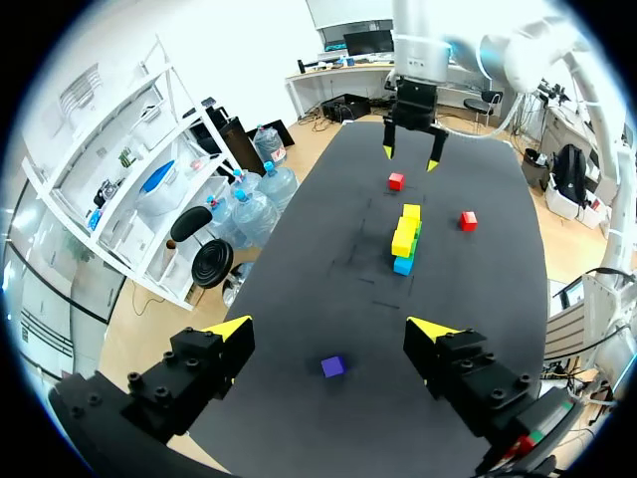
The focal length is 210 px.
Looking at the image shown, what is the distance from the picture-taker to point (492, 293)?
11.85 inches

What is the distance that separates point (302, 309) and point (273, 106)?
261.4 cm

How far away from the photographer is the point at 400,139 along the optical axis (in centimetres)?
62.0

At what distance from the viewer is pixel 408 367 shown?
0.927 ft

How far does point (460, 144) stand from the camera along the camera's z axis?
0.55 m

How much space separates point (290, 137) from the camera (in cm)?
204.1

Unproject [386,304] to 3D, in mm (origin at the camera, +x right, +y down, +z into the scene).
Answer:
(105, 109, 355)

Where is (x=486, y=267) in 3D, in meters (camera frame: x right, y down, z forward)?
(0.317, 0.048, 0.331)

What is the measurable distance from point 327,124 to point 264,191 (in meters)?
1.57

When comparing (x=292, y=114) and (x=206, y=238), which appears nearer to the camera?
(x=206, y=238)

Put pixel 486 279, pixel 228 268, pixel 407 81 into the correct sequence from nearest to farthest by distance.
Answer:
pixel 407 81 → pixel 486 279 → pixel 228 268

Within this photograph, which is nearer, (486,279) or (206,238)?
(486,279)

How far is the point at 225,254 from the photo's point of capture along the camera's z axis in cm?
105.8

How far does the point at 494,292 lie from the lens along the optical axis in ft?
0.99

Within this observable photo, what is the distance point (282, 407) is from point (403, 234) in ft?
1.23

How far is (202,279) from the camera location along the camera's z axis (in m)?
1.00

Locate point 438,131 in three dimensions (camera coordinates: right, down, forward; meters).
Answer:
(0.207, -0.209, 0.314)

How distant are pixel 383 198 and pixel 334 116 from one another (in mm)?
2267

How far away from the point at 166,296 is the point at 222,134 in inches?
52.07

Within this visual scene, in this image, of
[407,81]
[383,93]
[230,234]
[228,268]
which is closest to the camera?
[407,81]

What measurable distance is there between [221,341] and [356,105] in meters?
2.65

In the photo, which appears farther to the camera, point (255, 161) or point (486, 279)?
point (255, 161)

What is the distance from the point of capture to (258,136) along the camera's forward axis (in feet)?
5.79
